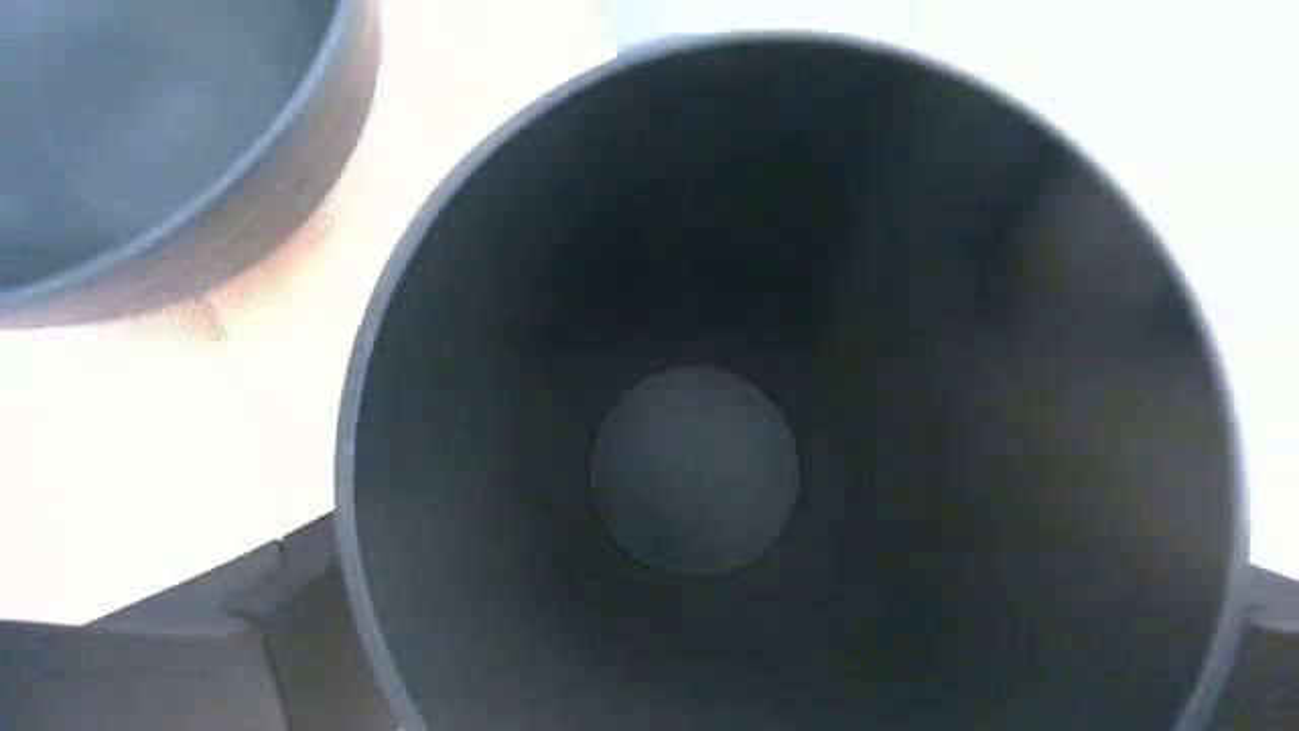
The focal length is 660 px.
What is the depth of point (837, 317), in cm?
11.5
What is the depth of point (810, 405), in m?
0.143
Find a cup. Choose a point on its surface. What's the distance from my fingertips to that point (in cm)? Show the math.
Where the fingertips would meet: pixel (707, 482), depth ≈ 10.9 cm
Cup: pixel (792, 409), depth ≈ 15.3 cm
Forward = object depth − fingertip depth = 15.3 − 10.9 = 4.4 cm
Right of the fingertips ≈ 2.4 cm
Down from the fingertips ≈ -0.9 cm
Straight-line distance = √(forward² + right² + down²) = √(4.4² + 2.4² + (-0.9)²) = 5.1 cm
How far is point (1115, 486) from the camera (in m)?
0.072
